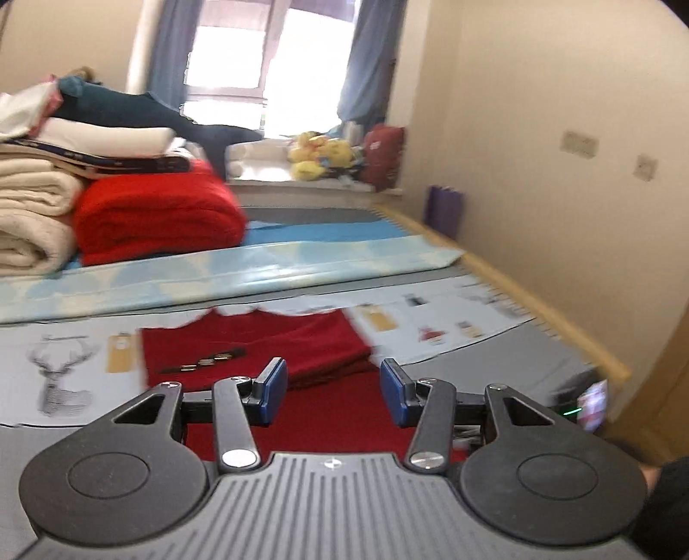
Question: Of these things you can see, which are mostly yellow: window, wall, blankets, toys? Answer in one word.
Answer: Toys

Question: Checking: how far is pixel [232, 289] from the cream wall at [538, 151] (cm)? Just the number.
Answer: 136.8

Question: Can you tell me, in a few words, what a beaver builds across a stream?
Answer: A dam of branches and mud

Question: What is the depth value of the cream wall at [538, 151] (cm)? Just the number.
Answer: 114.0

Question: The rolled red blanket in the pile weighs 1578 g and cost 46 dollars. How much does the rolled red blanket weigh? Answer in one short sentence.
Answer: The rolled red blanket weighs 1578 g.

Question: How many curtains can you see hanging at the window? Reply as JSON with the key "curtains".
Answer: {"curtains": 2}

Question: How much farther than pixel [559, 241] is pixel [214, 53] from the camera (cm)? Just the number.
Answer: 54.4

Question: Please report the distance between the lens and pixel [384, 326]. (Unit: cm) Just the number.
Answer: 79.1

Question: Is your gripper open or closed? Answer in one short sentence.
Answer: My gripper is open.

